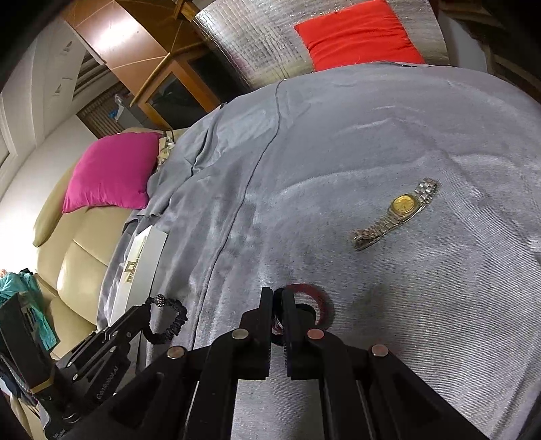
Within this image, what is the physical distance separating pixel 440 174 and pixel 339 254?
0.14 m

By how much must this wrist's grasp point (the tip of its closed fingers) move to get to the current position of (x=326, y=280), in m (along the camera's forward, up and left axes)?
(0.046, 0.000, -0.045)

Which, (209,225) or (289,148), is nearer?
(209,225)

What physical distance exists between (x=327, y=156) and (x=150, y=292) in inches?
15.04

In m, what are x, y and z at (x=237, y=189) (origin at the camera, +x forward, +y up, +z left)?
(0.352, 0.085, 0.063)

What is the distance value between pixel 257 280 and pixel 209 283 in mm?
72

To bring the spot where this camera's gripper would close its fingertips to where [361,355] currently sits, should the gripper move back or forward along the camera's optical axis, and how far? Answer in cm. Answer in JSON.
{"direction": "back", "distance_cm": 6.3}

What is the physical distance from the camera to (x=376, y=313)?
0.444 ft

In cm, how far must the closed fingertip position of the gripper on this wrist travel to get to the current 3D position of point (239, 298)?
9.9

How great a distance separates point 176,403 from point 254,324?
5.0cm

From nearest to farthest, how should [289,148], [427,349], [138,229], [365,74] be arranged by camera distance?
1. [427,349]
2. [289,148]
3. [365,74]
4. [138,229]

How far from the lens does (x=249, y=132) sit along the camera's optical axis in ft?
1.70

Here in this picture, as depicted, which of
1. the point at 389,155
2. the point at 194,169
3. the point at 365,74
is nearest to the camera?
the point at 389,155

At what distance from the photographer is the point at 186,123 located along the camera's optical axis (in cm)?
90.8

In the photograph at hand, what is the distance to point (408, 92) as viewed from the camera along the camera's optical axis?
0.27 meters

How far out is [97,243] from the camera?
53.0 cm

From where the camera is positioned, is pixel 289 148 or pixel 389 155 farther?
pixel 289 148

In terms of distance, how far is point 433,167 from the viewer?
162 millimetres

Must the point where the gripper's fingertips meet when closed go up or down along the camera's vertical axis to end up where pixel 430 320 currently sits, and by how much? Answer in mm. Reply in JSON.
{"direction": "down", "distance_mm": 21}

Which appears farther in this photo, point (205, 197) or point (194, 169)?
point (194, 169)

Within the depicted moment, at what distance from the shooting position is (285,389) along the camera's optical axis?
5.41 inches

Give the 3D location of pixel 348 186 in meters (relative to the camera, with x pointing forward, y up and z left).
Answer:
(0.221, 0.059, -0.085)

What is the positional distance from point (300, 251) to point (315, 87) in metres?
0.51

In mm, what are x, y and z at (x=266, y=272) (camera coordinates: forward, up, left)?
(217, -36, 7)

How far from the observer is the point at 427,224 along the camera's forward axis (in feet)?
0.48

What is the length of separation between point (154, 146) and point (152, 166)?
98 millimetres

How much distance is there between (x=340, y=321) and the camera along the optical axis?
5.81 inches
